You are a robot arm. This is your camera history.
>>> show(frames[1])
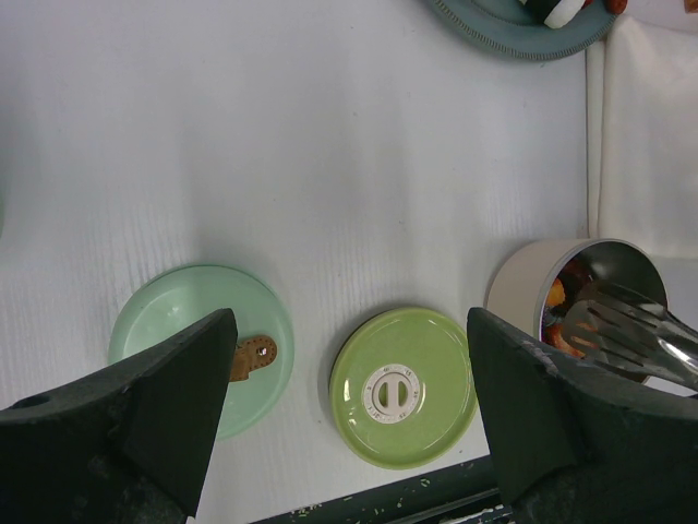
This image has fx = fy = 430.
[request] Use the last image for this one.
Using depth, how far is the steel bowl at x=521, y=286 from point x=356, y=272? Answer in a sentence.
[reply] Taking depth into account, the steel bowl at x=521, y=286 and point x=356, y=272 are 11.5 cm apart.
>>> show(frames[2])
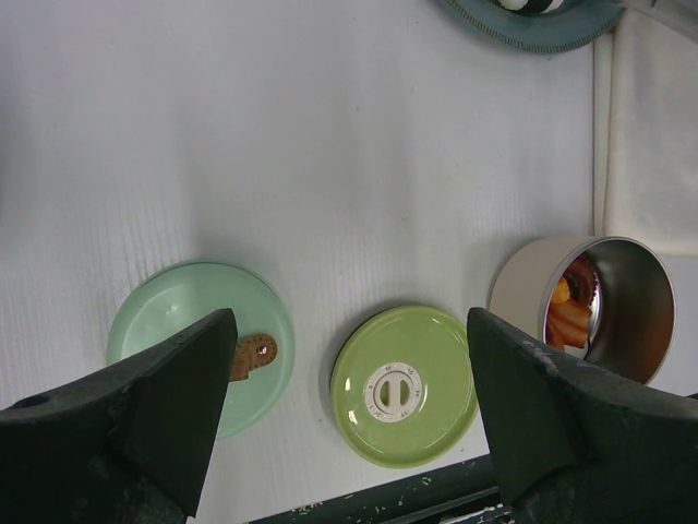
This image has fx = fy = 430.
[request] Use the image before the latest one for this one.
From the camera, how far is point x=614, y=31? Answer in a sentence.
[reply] From the lens, point x=614, y=31 is about 33.2 cm away.
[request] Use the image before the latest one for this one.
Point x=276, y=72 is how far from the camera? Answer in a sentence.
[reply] From the lens, point x=276, y=72 is about 27.3 cm away.
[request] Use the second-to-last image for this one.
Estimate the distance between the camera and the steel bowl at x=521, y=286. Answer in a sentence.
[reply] The steel bowl at x=521, y=286 is at a depth of 29.4 cm.
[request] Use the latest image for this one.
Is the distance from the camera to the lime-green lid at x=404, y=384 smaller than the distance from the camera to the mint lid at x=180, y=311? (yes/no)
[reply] No
